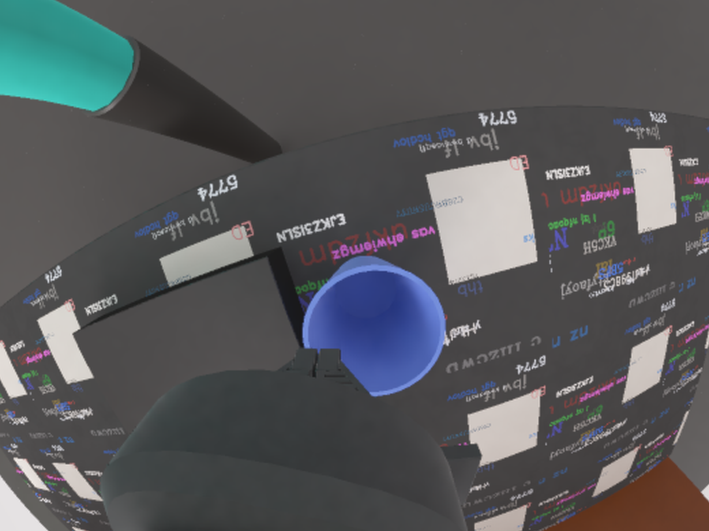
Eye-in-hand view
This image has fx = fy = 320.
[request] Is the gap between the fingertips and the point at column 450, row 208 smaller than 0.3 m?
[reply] Yep
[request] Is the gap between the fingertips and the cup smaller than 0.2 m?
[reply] Yep
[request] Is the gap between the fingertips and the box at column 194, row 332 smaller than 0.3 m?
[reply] Yep
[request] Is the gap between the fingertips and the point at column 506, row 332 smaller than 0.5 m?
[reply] Yep
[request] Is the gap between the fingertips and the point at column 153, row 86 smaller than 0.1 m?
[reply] Nope
